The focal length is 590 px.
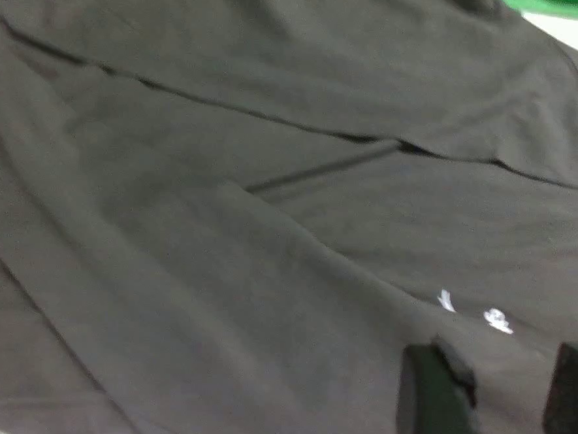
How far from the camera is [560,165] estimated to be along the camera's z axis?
43.8cm

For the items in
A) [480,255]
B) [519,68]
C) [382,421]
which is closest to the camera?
[382,421]

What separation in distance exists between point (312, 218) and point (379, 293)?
0.072 m

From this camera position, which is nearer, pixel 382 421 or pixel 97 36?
pixel 382 421

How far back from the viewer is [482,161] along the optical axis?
441mm

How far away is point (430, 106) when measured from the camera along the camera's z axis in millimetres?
465

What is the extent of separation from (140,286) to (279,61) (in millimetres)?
222

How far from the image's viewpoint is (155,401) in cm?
35.3

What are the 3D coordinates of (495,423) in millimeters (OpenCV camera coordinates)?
(118, 118, 341)

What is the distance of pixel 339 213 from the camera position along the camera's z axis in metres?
0.419

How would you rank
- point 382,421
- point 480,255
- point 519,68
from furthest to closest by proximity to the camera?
point 519,68
point 480,255
point 382,421

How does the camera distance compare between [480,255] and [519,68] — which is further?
[519,68]

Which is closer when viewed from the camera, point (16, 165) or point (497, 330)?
point (497, 330)

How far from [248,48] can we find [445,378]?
0.442 m

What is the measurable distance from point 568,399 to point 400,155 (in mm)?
352

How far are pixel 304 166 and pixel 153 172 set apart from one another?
0.368 feet

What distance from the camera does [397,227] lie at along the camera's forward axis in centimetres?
41.3

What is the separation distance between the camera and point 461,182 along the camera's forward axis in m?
0.432

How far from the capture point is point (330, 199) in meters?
0.425

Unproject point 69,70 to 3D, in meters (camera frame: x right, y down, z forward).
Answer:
(-0.180, -0.121, 0.489)

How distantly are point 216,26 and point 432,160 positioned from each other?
21.9 centimetres

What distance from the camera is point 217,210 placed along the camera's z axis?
0.419 meters

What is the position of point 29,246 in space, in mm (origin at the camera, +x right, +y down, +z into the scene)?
(-180, 20, 407)
